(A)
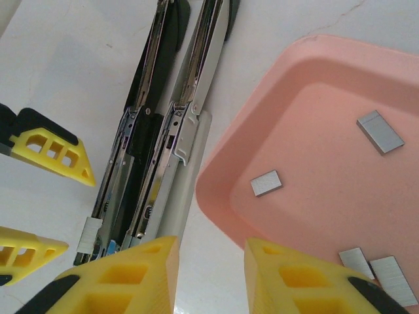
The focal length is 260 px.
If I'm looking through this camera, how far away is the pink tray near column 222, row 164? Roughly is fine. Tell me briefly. It's 7 in away.
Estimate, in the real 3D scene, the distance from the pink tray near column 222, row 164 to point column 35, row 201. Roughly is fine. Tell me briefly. Looks like 10 in.
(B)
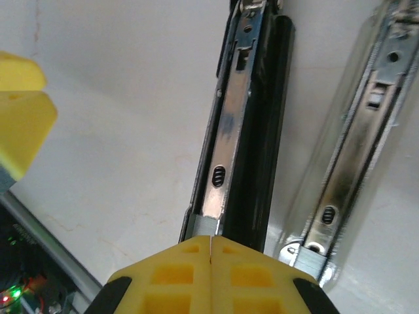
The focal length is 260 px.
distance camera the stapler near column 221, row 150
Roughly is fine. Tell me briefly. The depth is 5 in.
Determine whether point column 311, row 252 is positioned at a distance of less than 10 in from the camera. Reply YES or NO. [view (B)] YES
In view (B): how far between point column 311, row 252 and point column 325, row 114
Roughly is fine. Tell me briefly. Best guess: 3 in.
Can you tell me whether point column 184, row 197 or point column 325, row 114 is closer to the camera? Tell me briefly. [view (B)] Looks like point column 325, row 114.
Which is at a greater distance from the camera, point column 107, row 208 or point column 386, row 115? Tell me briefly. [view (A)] It would be point column 107, row 208.
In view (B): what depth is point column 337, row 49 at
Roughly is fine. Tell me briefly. 5 in, roughly.
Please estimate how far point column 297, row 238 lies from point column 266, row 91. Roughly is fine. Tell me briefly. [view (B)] Around 3 in.
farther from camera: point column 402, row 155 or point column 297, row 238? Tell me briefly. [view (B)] Point column 297, row 238, I'd say.
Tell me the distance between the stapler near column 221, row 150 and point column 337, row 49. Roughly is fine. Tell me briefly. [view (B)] Close to 3 in.
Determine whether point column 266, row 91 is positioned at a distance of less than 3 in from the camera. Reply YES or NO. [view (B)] NO
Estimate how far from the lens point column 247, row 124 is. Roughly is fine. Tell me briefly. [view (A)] Depth: 7 in.
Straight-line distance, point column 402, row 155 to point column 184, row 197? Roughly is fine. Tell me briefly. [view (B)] ~5 in
